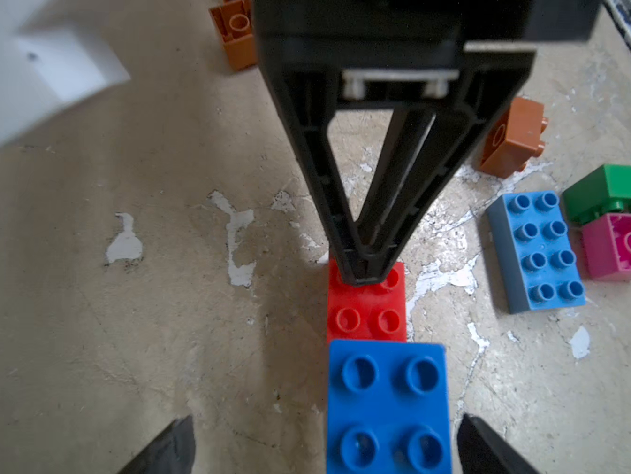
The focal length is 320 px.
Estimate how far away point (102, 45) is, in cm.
8.1
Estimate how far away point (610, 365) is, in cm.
17.9
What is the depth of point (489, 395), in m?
0.173
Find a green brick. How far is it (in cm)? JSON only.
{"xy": [617, 187], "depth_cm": 17.4}
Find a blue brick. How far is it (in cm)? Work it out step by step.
Position in the image: (388, 407)
Opposite edges: (328, 409), (448, 413)
Apparent size = √((448 - 328)² + (413 - 409)²) = 120 px
Real size ≈ 3.2 cm
Depth = focal length × real size / apparent size = 320 × 3.2 / 120 = 8.5 cm
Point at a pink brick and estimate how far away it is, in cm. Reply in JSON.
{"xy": [626, 248], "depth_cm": 17.5}
